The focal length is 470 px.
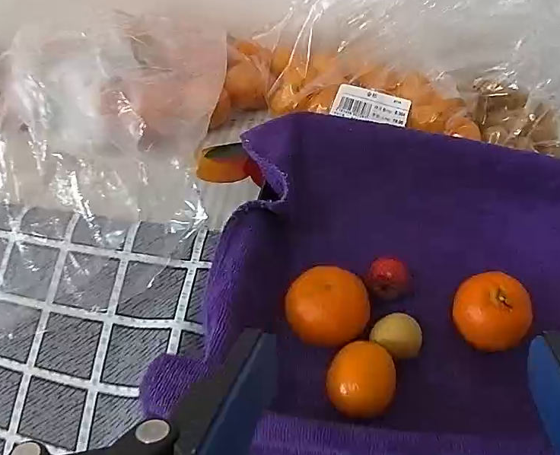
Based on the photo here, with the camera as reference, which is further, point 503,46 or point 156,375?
point 503,46

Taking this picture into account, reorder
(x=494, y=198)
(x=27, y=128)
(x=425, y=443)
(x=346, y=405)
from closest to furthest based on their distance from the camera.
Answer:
(x=425, y=443) < (x=346, y=405) < (x=27, y=128) < (x=494, y=198)

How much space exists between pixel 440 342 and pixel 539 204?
0.14 m

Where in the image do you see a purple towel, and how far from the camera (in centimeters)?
[487,207], 29.6 centimeters

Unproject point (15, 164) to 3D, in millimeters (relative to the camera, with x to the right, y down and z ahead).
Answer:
(-178, -38, 272)

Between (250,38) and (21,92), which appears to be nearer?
(21,92)

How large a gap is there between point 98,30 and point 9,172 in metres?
0.12

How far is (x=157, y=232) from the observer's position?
0.28 meters

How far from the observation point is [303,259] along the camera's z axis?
26.7cm

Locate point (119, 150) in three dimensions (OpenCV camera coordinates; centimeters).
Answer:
(-10.3, -4.7, 28.2)

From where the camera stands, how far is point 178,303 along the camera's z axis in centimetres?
24.7

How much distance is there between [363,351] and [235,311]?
0.197 feet

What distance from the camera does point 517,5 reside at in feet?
1.04

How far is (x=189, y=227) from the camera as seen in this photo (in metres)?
0.25

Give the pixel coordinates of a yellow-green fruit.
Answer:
(397, 334)

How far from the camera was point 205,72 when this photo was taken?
315mm

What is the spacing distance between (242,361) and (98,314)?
17.6cm

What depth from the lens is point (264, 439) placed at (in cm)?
17.4

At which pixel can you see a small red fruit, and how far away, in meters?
[388,277], 0.241 meters

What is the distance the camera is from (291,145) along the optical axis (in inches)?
11.43
